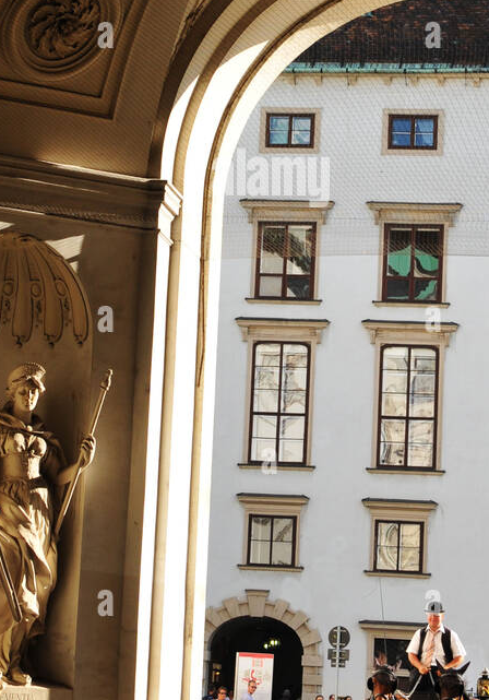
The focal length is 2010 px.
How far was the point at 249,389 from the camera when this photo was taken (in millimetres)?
41625

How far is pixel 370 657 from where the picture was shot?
134 ft

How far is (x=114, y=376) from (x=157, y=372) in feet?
1.47

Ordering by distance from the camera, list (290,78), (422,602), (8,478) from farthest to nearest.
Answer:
1. (422,602)
2. (290,78)
3. (8,478)

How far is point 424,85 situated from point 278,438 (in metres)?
20.2

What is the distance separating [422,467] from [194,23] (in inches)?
988

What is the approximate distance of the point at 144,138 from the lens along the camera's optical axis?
16.4 metres

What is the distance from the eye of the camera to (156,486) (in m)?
16.4

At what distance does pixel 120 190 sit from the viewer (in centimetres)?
1619

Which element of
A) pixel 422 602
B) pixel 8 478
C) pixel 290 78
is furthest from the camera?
pixel 422 602

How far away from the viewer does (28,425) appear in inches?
622

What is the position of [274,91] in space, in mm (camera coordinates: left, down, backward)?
(-434, -3749, -29059)

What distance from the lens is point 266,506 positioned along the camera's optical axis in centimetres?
4120

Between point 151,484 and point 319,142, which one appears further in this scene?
point 319,142

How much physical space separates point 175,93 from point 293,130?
1449 centimetres

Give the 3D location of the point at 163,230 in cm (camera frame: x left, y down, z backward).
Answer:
(66, -97, -1640)

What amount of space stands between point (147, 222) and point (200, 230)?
180 cm

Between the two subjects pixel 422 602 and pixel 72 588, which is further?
pixel 422 602

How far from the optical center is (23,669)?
1579 cm

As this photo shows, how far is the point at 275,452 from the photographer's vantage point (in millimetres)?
41445

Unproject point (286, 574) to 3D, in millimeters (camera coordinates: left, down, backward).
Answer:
(-851, 4537, -41056)

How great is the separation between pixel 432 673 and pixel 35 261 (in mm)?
6554

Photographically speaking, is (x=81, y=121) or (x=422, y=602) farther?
(x=422, y=602)
